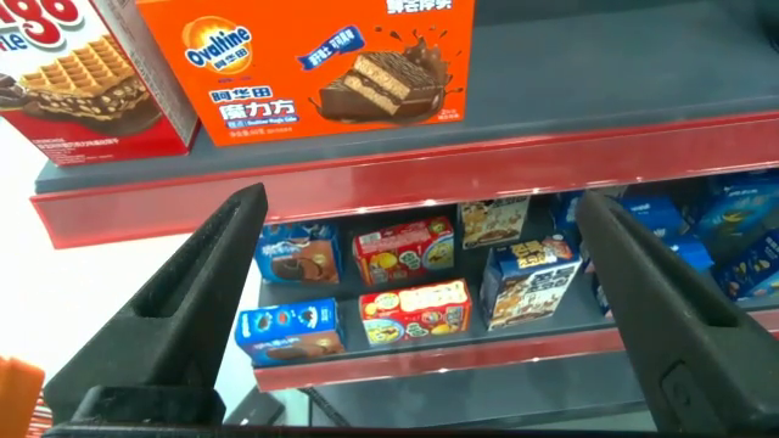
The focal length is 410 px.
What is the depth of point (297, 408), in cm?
109.4
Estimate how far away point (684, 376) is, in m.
0.078
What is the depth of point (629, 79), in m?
0.296
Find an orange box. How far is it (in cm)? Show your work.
Location: (323, 67)
Opposite edges: (175, 73), (468, 73)
Apparent size = 468 − 175 = 293 px
True size ≈ 17.2 cm
Distance = focal length × true size / apparent size = 410 × 17.2 / 293 = 24.1 cm
